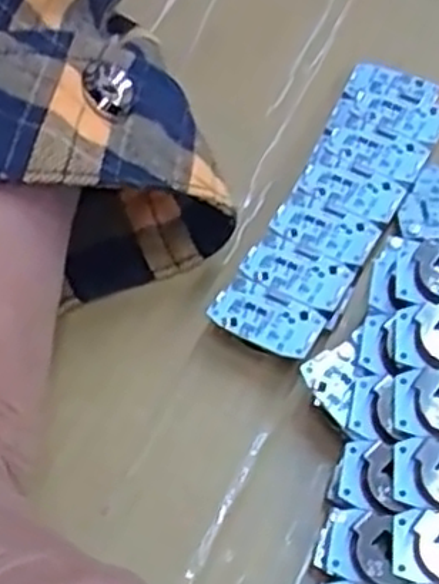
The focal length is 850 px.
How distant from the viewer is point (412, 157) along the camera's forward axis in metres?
0.270

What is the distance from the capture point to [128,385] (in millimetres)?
231

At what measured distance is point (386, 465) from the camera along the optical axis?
207 mm

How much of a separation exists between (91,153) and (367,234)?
0.286 ft

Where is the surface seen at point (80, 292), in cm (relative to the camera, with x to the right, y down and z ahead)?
(-4.0, 0.1, 24.8)

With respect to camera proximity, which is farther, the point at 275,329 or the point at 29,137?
the point at 275,329

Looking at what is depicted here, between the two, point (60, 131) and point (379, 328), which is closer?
point (60, 131)

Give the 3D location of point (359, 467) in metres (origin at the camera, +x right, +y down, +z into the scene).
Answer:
(0.035, 0.044, 0.209)

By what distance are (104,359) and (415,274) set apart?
0.284ft

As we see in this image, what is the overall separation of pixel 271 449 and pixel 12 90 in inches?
4.25

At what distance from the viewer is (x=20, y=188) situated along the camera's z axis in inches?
7.76

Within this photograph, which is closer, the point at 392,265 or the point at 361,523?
the point at 361,523

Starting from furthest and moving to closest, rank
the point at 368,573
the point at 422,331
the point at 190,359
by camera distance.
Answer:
the point at 190,359 > the point at 422,331 > the point at 368,573

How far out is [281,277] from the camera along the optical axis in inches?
9.60

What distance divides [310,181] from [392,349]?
6.8 centimetres

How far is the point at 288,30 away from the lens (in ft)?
1.449

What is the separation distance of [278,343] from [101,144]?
0.222ft

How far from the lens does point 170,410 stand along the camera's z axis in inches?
9.04

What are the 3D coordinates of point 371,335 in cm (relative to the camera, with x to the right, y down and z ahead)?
(4.0, 1.2, 22.8)

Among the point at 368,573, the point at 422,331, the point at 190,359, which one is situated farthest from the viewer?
the point at 190,359

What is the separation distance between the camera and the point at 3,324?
0.181 m

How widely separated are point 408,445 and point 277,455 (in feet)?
0.121

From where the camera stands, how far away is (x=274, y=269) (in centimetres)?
24.5
